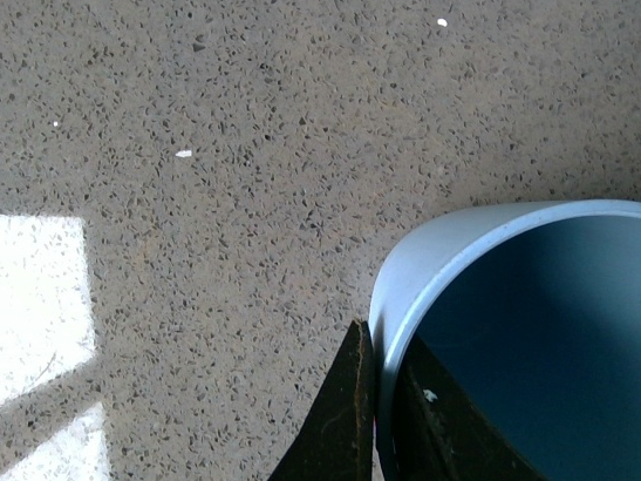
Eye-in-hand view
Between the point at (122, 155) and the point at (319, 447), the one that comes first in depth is the point at (319, 447).
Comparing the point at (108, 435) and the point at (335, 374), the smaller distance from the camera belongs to the point at (335, 374).
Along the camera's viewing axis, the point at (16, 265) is 0.192 m out.
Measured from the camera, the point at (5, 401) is 0.191 m away.
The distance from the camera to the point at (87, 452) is 0.190 m.
